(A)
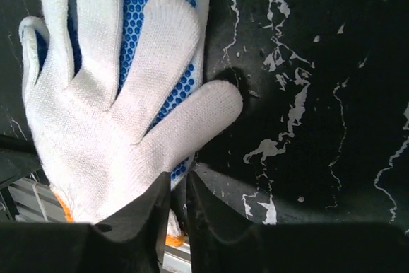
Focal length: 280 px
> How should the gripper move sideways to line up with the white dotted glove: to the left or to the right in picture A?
left
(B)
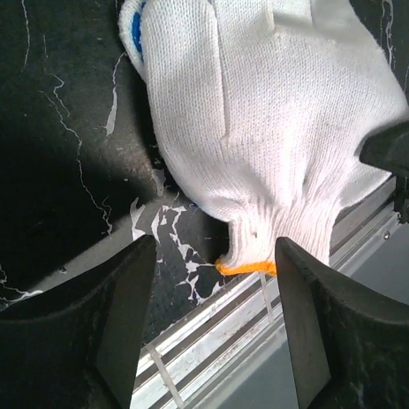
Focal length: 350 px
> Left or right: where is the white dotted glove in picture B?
right
